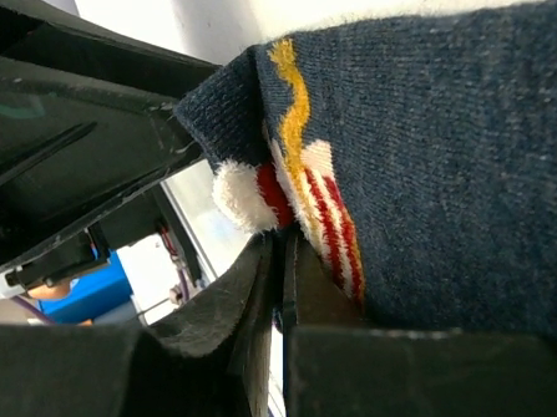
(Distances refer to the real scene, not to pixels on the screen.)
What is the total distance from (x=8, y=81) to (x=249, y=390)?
0.328 feet

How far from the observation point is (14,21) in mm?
149

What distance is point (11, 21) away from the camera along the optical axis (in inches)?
5.88

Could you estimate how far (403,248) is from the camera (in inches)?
3.11

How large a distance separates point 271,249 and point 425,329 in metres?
0.050

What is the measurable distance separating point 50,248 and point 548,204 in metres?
0.144

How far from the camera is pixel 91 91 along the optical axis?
0.131 metres

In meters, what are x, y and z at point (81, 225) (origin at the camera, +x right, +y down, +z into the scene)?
(-0.060, 0.005, 0.152)

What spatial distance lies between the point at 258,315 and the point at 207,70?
8.9 centimetres

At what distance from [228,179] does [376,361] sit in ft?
0.321

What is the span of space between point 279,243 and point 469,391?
4.05 inches

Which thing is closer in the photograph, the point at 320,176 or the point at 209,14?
the point at 320,176

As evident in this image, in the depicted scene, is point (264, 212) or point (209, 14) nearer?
point (264, 212)

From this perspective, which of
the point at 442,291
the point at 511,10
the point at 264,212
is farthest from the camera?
the point at 264,212

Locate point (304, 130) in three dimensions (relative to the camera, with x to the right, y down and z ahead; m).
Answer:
(0.005, -0.016, 0.100)

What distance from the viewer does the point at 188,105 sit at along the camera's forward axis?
4.83 inches

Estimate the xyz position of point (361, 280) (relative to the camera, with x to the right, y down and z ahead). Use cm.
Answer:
(1.7, 1.4, 9.9)

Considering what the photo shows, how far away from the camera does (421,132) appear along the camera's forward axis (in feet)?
0.210

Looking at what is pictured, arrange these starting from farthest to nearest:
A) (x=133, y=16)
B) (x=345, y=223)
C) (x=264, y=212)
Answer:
(x=133, y=16) → (x=264, y=212) → (x=345, y=223)

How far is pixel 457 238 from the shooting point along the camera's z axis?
0.215ft

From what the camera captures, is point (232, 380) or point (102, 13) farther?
point (102, 13)

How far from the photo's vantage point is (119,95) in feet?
0.434

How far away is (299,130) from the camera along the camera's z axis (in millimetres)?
102
